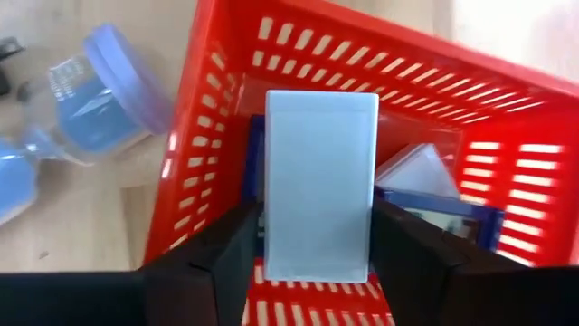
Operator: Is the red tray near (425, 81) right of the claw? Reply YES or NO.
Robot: YES
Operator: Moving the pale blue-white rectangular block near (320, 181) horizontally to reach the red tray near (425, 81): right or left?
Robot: right
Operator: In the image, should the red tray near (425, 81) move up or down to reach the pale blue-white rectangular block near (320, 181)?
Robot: down
